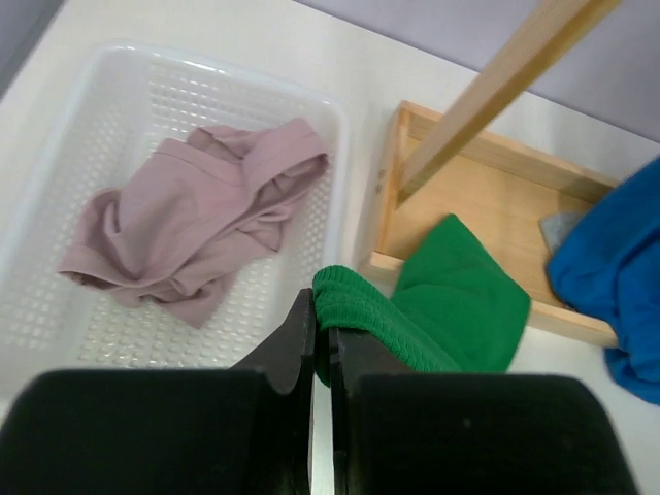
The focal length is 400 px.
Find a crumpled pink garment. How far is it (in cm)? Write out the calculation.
Position in the image: (196, 232)
Endpoints: (112, 294), (297, 117)
Apparent size = sqrt((297 - 112)**2 + (294 - 117)**2) = 256 px
True size ~ 25.2 cm
Distance = focal length * true size / apparent size = 400 * 25.2 / 256 = 39.4 cm
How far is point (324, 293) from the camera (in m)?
0.137
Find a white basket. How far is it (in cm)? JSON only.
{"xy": [206, 72], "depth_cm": 40.9}
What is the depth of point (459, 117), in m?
0.355
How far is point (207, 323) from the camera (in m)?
0.422
